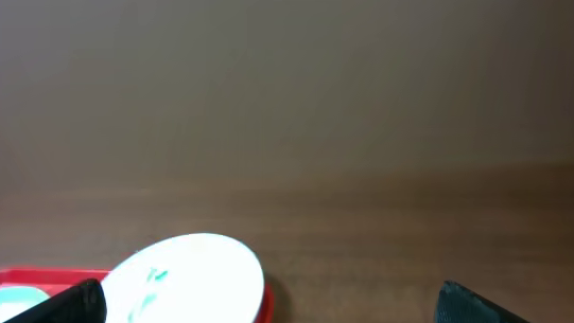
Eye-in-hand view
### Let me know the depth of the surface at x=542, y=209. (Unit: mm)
About 467 millimetres from the camera.

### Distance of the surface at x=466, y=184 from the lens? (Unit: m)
0.554 metres.

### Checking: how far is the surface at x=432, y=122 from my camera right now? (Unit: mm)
Around 577 millimetres.

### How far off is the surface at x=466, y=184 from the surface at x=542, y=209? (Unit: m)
0.107 metres or so.

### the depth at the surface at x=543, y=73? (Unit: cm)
Roughly 52.9 centimetres.

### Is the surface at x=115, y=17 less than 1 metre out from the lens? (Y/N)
Y

